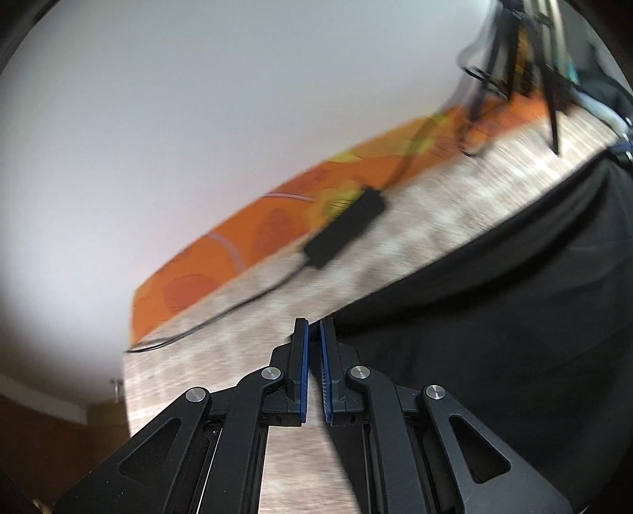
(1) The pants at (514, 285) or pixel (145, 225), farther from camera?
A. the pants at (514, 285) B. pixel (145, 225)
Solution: B.
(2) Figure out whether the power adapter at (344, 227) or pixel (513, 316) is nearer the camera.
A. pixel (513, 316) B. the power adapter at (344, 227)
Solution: A.
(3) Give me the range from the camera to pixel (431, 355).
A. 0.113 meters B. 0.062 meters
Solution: A.
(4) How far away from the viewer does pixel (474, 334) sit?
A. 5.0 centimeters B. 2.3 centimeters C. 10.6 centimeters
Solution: C.
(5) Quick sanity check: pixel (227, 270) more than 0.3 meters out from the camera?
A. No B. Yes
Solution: A.
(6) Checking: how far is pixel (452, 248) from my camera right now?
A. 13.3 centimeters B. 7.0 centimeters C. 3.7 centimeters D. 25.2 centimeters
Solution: A.
